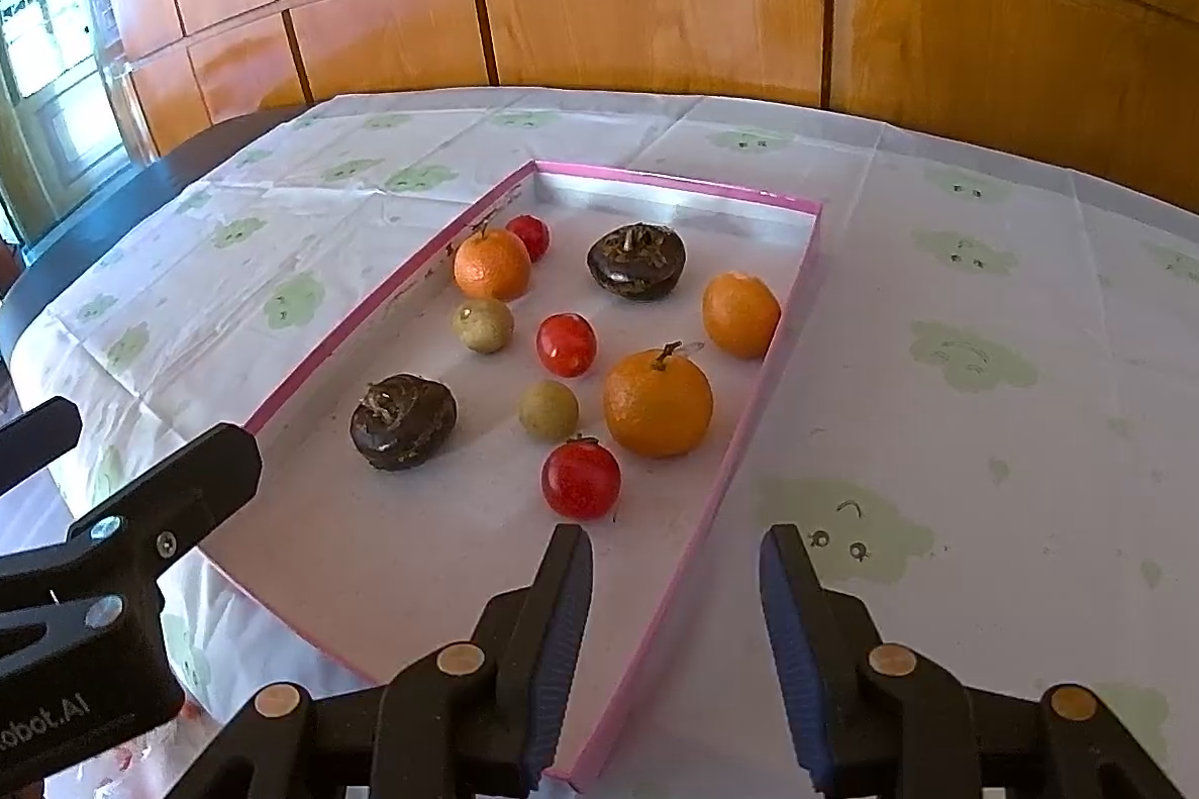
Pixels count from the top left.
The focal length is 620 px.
Is the list [the dark wrinkled fruit at pixel (403, 420), the smaller orange at pixel (739, 313)] already sorted by image x from smallest to largest, with x growing rightward?
yes
Would turning the camera left reduce the error in centring the dark wrinkled fruit at pixel (403, 420)?
yes
Is it wrong to say that the smaller orange at pixel (739, 313) sits left of the small tan fruit at pixel (548, 408) from the camera's point of view?
yes
